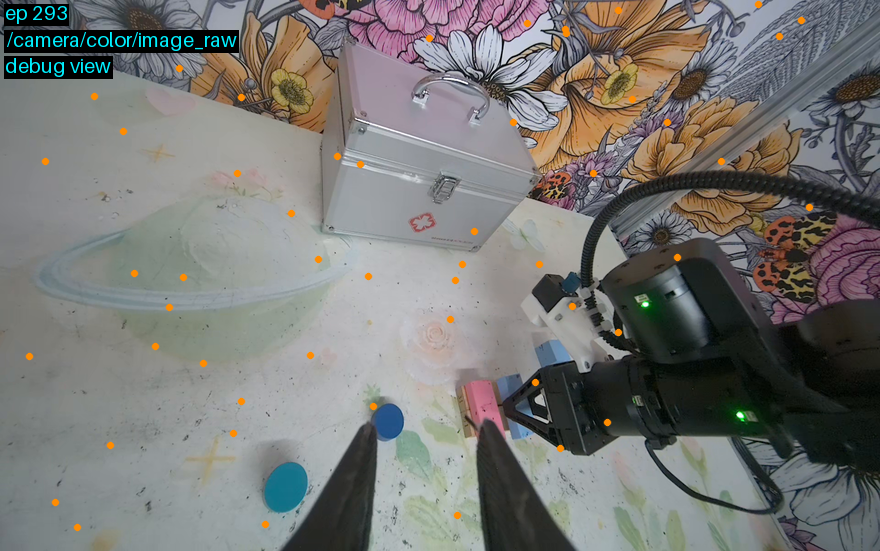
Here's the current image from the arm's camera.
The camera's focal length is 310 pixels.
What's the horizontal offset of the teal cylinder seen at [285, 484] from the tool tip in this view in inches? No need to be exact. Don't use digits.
Left by four inches.
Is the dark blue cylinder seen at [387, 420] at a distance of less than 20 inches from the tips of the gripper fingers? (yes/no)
Yes.
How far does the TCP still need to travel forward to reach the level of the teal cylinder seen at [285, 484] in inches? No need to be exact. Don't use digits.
Three inches.
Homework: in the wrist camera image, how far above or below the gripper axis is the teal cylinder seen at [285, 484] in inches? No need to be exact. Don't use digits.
Down by six inches.
